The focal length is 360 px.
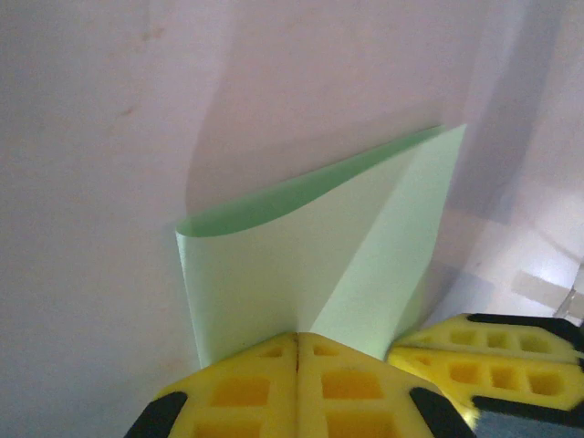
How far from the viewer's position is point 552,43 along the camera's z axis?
16.4 cm

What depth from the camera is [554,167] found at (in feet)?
0.784

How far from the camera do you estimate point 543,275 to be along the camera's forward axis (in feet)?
1.105

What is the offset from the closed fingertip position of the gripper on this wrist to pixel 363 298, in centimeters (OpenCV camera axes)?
(2.1, -0.9, 2.3)

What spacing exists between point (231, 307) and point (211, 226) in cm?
2.0

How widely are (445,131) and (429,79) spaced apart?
0.076 feet

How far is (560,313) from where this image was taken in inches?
21.45

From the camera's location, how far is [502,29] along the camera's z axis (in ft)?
0.414

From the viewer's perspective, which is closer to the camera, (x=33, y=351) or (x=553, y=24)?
(x=33, y=351)

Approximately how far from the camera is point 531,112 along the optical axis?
0.572 ft

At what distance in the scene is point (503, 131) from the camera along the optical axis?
0.157m

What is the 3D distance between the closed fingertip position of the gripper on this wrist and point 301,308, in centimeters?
1.1

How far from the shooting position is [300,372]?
2.75 inches

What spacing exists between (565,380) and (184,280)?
0.405ft

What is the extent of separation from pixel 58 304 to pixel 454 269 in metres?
0.160

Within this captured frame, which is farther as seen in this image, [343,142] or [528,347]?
[528,347]

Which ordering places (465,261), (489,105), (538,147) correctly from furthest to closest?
(538,147)
(465,261)
(489,105)

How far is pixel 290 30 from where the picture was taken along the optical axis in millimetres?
68

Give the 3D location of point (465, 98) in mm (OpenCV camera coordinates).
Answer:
(60, -42, 123)

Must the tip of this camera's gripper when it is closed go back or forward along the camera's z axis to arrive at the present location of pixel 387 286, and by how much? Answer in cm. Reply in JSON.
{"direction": "forward", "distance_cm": 3.1}

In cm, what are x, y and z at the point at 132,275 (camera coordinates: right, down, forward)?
(-2.8, 1.0, 6.2)

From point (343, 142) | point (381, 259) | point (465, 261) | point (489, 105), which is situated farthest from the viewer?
point (465, 261)

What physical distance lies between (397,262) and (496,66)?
0.083 meters

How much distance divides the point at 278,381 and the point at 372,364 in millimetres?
19

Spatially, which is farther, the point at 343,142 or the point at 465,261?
the point at 465,261

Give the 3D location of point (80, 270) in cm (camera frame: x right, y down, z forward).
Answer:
(-3.3, 0.8, 5.6)

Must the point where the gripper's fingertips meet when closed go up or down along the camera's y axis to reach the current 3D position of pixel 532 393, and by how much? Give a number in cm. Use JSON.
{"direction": "down", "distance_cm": 2.0}
